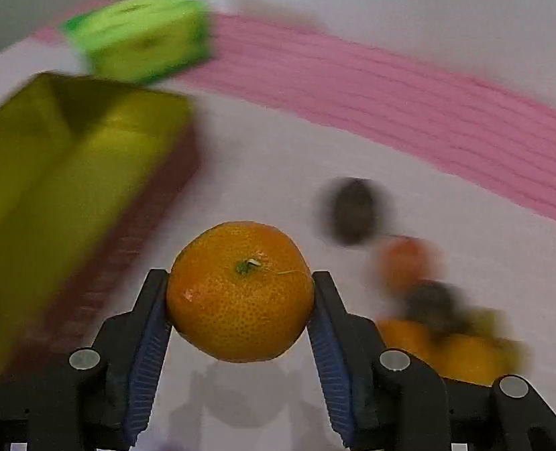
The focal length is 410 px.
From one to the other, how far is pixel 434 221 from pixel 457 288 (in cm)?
5.2

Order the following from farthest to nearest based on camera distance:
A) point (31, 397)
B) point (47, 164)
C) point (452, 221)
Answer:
1. point (47, 164)
2. point (452, 221)
3. point (31, 397)

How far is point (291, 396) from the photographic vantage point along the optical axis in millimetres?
200

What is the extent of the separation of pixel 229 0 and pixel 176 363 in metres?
0.420

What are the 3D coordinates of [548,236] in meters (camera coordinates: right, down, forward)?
(0.197, 0.015, 0.255)

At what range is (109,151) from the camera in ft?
1.006

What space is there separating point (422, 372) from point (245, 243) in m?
0.057

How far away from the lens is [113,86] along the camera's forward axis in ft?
0.945

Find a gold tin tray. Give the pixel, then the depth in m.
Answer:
(75, 150), 0.308 m

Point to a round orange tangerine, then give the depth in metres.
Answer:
(240, 301), 0.103 metres

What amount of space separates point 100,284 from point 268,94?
0.749ft

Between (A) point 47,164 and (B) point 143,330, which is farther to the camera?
(A) point 47,164

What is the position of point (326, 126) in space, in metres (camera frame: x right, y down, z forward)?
(0.040, -0.079, 0.327)

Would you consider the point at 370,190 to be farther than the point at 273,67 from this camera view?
No

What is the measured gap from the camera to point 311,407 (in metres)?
0.196

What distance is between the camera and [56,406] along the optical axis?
0.063m

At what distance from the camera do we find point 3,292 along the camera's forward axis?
0.228 metres

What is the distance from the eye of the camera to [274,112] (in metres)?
0.338

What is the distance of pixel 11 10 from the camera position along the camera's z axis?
2.242 ft
